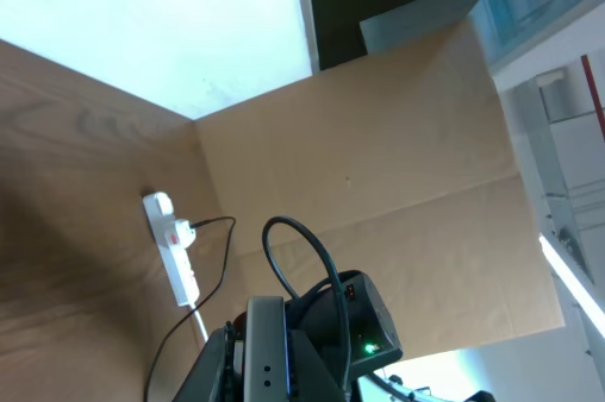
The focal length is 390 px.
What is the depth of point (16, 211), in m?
0.410
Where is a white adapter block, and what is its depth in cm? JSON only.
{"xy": [172, 231], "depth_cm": 67.8}
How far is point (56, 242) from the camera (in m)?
0.454
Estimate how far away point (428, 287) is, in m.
1.029
